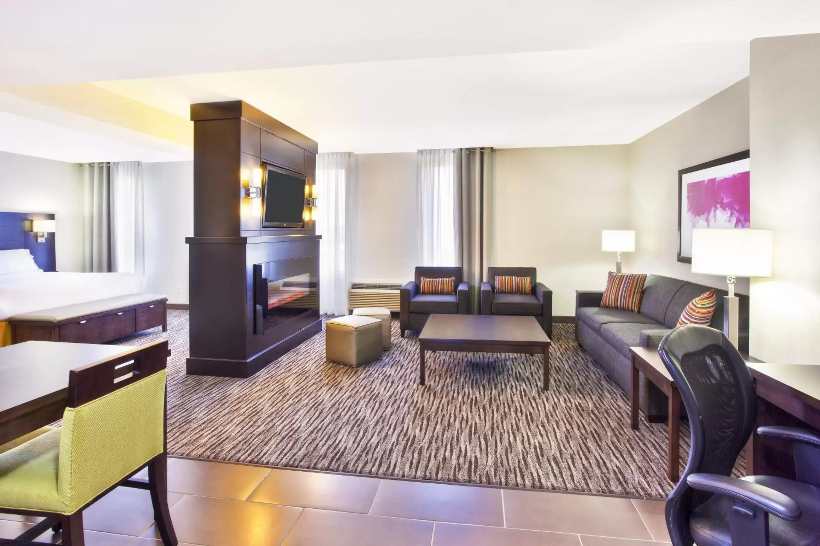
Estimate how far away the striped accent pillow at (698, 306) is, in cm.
318.2
